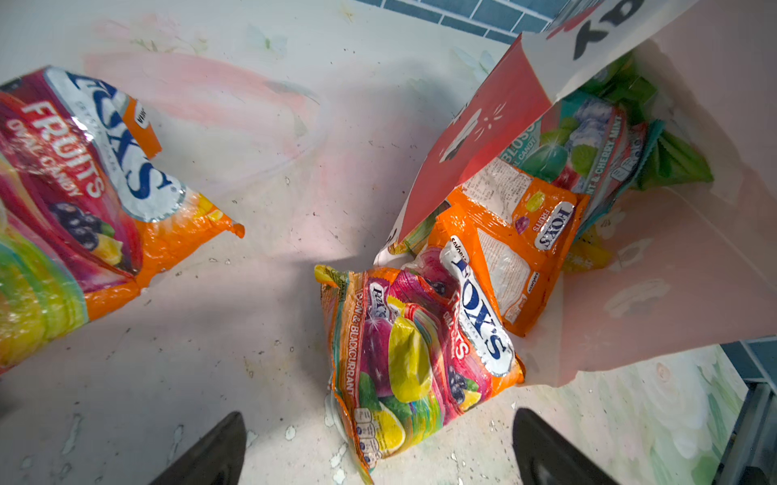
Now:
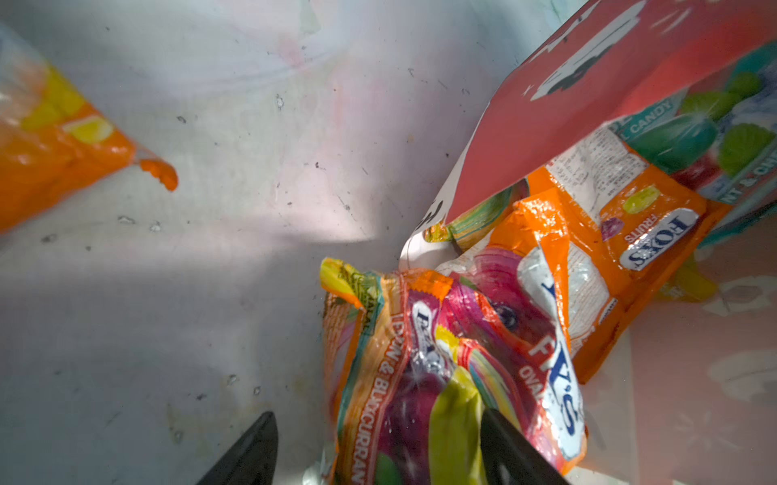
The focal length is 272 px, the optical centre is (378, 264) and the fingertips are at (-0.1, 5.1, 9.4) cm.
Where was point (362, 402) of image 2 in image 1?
[346, 342]
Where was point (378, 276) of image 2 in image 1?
[348, 271]
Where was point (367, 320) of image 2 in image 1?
[341, 293]
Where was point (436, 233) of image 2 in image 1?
[398, 247]
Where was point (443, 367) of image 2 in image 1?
[388, 315]
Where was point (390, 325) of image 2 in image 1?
[354, 294]
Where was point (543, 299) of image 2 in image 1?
[453, 270]
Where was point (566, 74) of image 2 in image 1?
[453, 148]
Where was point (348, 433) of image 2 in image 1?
[342, 364]
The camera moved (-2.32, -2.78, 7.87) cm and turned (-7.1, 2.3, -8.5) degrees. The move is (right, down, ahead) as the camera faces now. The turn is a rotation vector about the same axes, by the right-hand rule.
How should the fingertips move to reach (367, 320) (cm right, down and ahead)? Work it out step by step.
Same point in image 1: (341, 293)
Lens distortion: small
With the camera's turn undone = (341, 293) rotated by (7.1, -2.3, 8.5) degrees = (329, 253)
Shift in y = 253 - 320 = -67 px
Pixels from centre = 253 - 264 = -11 px
Depth = (focal length * move down - pixels from centre * move ahead) / shift = (272 * (-2.78) - (-11) * 7.87) / (-67) = (-756.16 - (-86.57)) / (-67) = -669.59 / (-67) = 10.0 cm
Right of the camera: about -0.4 cm
Down from the camera: about 1.9 cm
Offset = (right, down, depth) - fingertips = (-0.4, 1.9, 10.0) - (-0.1, 5.1, 9.4) = (-0.3, -3.2, 0.6) cm
Between the fingers? no
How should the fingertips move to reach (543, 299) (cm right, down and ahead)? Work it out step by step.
Same point in image 1: (453, 270)
Lens distortion: small
With the camera's turn undone = (453, 270) rotated by (7.1, -2.3, 8.5) degrees = (442, 247)
Shift in x = 442 - 543 = -101 px
Pixels from centre = 442 - 378 = 64 px
Depth = (focal length * move right - pixels from centre * move ahead) / shift = (272 * (-2.32) - 64 * 7.87) / (-101) = (-631.04 - 503.68) / (-101) = -1134.72 / (-101) = 11.2 cm
Right of the camera: about 6.8 cm
Down from the camera: about 1.3 cm
Offset = (right, down, depth) - fingertips = (6.8, 1.3, 11.2) - (-0.1, 5.1, 9.4) = (6.9, -3.8, 1.8) cm
Between the fingers? no
